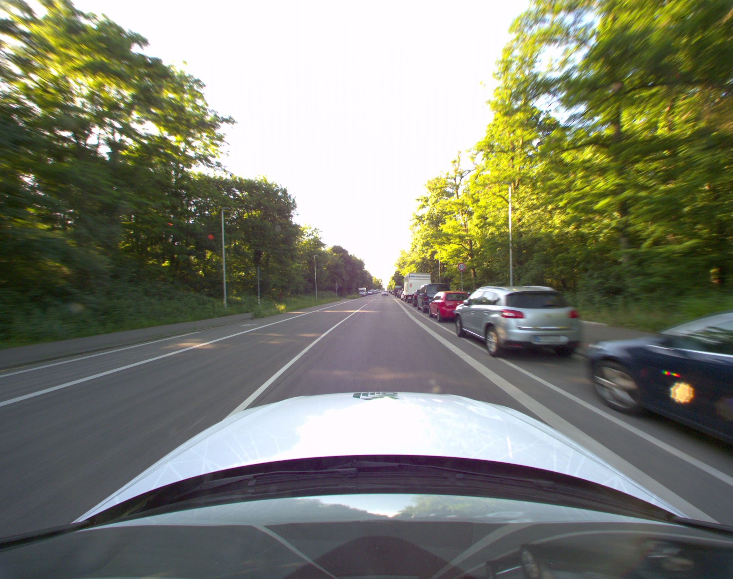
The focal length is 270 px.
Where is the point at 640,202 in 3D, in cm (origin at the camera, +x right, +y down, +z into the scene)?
(921, -288, 937)

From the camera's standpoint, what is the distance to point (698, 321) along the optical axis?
2734 millimetres

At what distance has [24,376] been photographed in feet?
19.7

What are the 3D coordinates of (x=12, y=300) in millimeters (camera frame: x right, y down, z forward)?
(-13346, 465, 10202)

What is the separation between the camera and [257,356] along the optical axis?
22.0ft

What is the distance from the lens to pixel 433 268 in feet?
153

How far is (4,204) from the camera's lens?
375 inches

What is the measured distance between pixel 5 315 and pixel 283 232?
24.0 meters

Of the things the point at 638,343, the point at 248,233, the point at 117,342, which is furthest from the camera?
the point at 248,233

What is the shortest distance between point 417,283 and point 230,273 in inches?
800

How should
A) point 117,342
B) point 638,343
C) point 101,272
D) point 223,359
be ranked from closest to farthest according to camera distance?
point 638,343, point 223,359, point 117,342, point 101,272

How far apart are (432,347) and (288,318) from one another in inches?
459

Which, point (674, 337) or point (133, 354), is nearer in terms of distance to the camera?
point (674, 337)

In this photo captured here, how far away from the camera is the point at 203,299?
2020 centimetres

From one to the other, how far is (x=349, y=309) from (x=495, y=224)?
1280cm

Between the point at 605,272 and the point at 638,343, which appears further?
the point at 605,272

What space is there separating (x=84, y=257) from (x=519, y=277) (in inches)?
1004

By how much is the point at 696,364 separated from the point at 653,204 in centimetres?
944

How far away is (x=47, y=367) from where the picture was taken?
6.79m

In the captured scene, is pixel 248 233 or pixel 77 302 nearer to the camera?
pixel 77 302

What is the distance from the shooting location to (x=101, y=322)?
12.3 metres

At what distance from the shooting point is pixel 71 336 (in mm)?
10839

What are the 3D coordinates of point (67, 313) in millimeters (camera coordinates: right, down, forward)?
(-12876, 1053, 11597)
